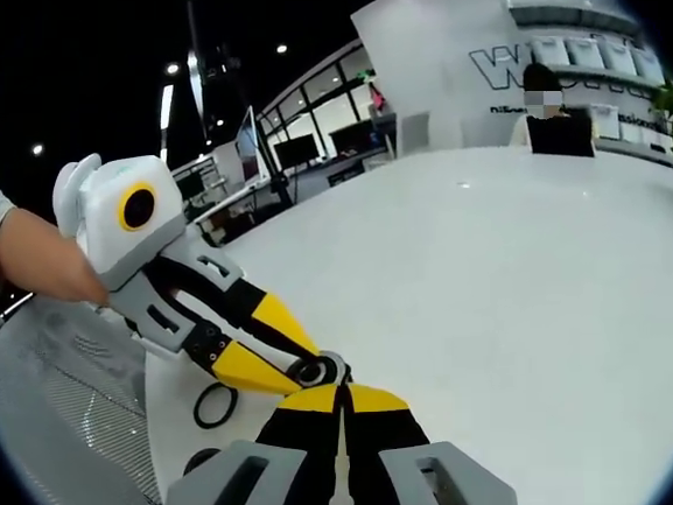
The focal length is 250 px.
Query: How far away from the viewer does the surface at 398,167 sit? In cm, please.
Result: 79.1
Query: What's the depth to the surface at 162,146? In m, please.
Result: 3.021
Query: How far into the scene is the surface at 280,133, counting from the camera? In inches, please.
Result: 164.1
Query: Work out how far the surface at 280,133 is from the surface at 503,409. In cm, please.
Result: 483.0
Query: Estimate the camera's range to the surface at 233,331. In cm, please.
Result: 23.6
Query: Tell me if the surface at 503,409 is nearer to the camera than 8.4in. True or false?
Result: true
